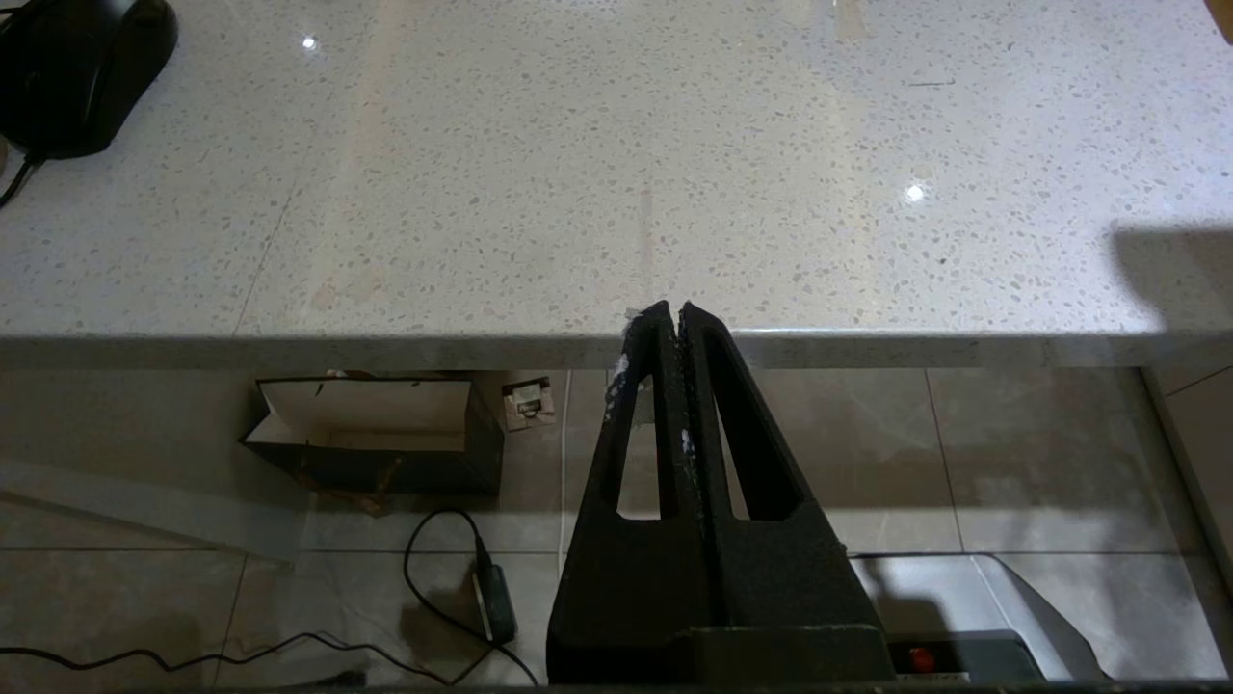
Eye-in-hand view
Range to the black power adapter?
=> The camera is 1096 millimeters from the black power adapter.
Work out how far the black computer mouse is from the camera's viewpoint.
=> Depth: 330 millimeters.
